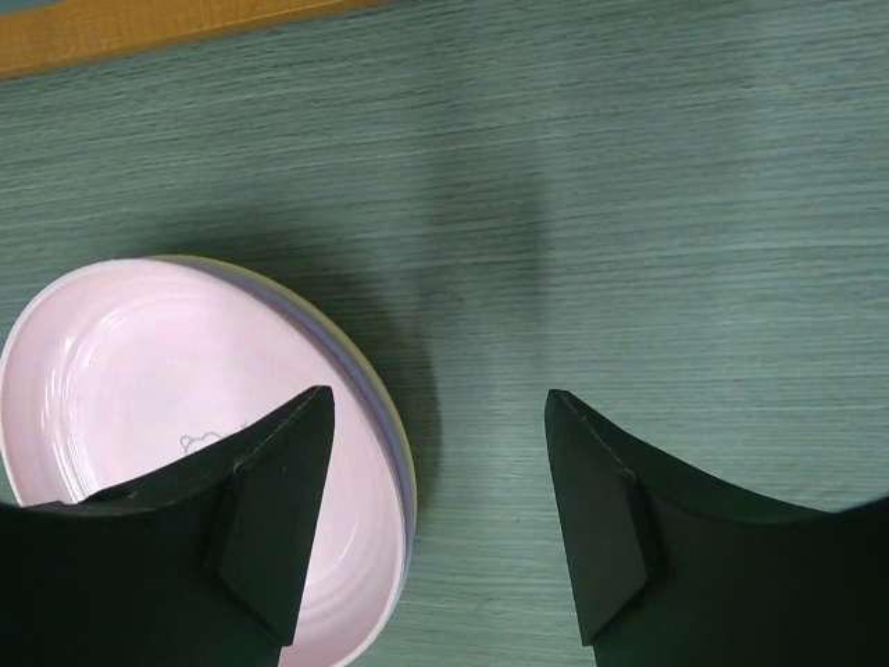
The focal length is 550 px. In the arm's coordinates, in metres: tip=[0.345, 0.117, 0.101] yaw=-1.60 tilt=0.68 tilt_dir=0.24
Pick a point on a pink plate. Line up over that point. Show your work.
Pink plate: at (139, 403)
Going straight down, the gripper lands at: (481, 334)
Offset right in the image ~ -0.158 m
Offset up in the image ~ -0.039 m
Image right, in the arm's axes = (cos(yaw), sin(yaw)) = (cos(-1.60), sin(-1.60)) = (-0.029, -1.000)
Image up, in the arm's axes = (-sin(yaw), cos(yaw)) = (1.000, -0.029)
Move = offset right * image right + offset up * image up = -0.158 * (-0.029, -1.000) + (-0.039) * (1.000, -0.029) = (-0.034, 0.159) m
Target = tip + move = (0.345, 0.117) + (-0.034, 0.159) = (0.311, 0.276) m
Length of the move = sqrt((-0.034)**2 + 0.159**2) = 0.163 m
Lined up already (within 0.02 m)? 0.163 >= 0.02, so no
